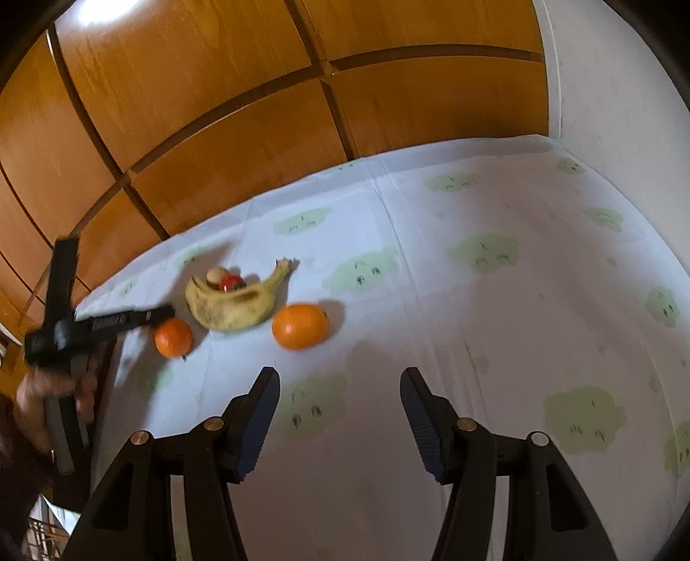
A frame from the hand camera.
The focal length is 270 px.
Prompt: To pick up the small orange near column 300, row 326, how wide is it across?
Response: 4.0 centimetres

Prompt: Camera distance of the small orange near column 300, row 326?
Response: 17.3 centimetres

